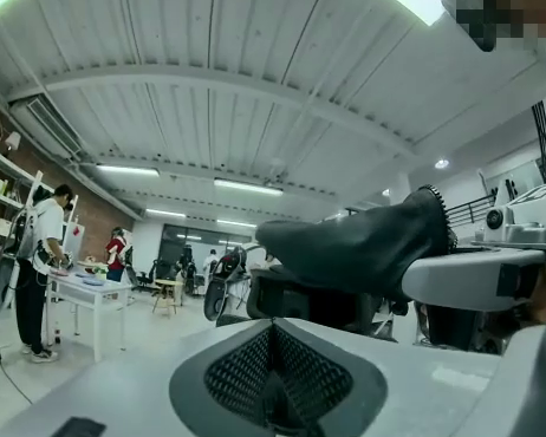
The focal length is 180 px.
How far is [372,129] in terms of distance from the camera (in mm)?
1810

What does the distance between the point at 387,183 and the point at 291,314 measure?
9.697ft

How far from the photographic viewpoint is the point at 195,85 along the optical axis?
1.411 metres

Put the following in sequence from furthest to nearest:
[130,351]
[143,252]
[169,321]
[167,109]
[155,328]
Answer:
[143,252] > [169,321] > [155,328] > [167,109] > [130,351]

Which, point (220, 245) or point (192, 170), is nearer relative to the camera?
point (192, 170)

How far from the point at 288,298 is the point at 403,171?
2820mm

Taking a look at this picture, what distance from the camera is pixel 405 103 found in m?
1.490

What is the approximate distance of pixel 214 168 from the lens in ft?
10.523

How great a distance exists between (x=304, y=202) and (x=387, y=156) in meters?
2.207

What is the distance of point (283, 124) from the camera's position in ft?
6.968

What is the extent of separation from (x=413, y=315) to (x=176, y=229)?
5.668 m

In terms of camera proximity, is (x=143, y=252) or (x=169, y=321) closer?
(x=169, y=321)

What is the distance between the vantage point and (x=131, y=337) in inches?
69.61

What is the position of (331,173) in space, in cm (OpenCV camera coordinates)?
(104.0, -81.8, 306.2)

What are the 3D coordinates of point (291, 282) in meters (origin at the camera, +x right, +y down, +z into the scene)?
(0.043, 0.151, 0.401)

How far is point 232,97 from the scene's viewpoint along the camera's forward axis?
176.4 cm

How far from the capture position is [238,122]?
2.132 m

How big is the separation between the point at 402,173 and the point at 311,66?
6.450 feet

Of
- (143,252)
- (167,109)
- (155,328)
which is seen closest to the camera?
(167,109)

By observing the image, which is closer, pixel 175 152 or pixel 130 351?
pixel 130 351

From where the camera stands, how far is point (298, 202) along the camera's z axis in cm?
436.6

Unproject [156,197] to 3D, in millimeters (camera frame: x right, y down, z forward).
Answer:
(-3193, -595, 4405)

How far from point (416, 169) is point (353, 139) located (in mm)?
1004
